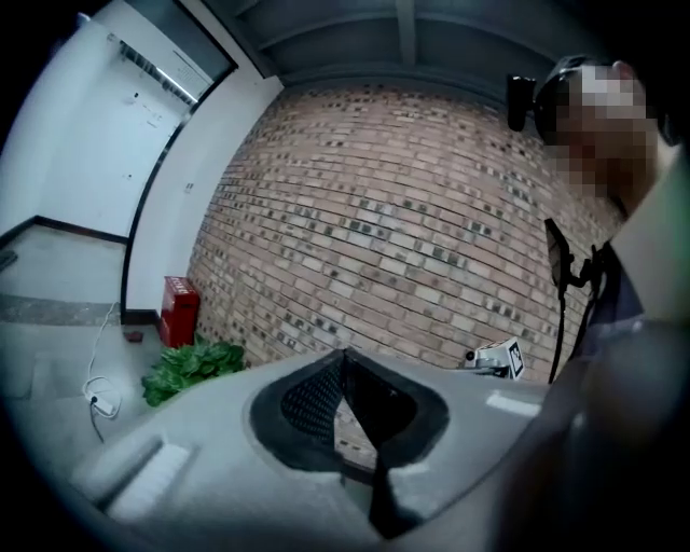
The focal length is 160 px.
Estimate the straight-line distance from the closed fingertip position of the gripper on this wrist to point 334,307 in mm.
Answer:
642

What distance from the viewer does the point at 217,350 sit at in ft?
2.181

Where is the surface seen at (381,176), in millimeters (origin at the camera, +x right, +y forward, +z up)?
(176, 756, 478)

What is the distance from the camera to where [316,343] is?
29.08 inches

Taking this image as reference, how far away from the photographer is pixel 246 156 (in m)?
1.070

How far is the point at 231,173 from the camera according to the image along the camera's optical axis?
1.094 metres

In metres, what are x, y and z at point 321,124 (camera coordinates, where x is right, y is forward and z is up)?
(-0.173, 0.908, 1.018)

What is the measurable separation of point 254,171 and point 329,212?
0.758m

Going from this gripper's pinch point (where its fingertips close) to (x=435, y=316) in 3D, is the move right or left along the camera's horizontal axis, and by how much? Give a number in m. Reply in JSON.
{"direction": "right", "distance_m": 0.365}

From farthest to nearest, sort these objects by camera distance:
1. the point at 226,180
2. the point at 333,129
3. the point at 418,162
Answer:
the point at 226,180
the point at 333,129
the point at 418,162

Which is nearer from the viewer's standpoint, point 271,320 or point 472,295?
point 472,295

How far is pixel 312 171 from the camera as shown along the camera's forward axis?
0.864 m

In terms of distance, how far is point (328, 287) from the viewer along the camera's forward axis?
756 millimetres

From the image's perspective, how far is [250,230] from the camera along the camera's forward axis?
3.056 ft

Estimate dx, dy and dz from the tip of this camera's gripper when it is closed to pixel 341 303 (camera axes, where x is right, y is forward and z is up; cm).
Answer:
(-3.2, 62.2, -10.1)

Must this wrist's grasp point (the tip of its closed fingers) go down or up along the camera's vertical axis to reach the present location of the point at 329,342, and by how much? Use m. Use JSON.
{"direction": "down", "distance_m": 0.289}

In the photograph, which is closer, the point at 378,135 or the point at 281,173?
the point at 378,135

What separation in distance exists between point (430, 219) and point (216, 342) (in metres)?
1.532

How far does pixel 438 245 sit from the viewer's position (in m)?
0.652

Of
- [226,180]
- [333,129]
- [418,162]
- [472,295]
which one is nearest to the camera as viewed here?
[472,295]

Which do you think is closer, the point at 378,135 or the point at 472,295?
the point at 472,295

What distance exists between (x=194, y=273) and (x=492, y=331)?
1995 mm

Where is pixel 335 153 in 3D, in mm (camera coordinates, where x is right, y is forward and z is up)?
(-63, 841, 686)

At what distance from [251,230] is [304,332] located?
0.705 metres

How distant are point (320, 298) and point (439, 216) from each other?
67.1 centimetres

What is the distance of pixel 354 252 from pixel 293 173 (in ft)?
2.150

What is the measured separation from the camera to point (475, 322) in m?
0.570
